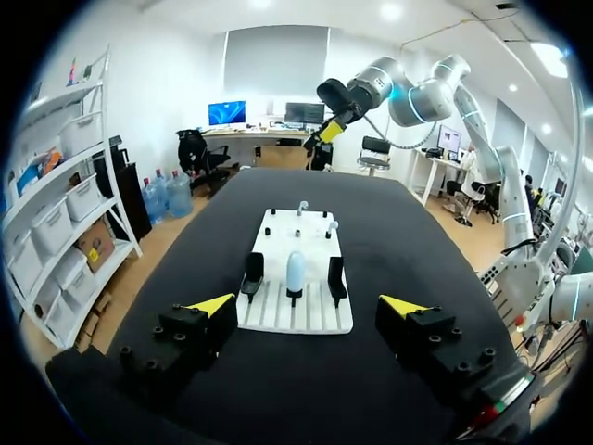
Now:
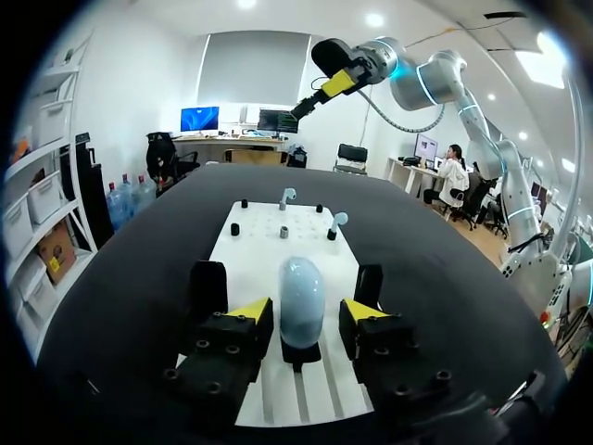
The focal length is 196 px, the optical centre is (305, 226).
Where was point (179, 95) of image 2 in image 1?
[205, 90]
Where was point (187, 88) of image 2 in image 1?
[212, 83]
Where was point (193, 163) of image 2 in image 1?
[224, 156]
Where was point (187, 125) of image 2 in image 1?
[215, 119]
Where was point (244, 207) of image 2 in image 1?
[273, 213]
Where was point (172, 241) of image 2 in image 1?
[226, 239]
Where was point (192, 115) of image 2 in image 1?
[219, 110]
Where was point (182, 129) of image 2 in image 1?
[211, 123]
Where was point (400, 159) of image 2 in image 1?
[423, 151]
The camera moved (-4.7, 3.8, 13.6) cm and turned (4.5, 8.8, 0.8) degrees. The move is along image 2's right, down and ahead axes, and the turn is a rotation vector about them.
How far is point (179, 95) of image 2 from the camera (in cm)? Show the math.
Same point in image 1: (205, 90)
Lens distortion: too large to triangulate
Depth ≈ 187.7 cm
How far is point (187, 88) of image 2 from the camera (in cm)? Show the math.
Same point in image 1: (212, 83)
Lens distortion: too large to triangulate
Depth ≈ 190.0 cm
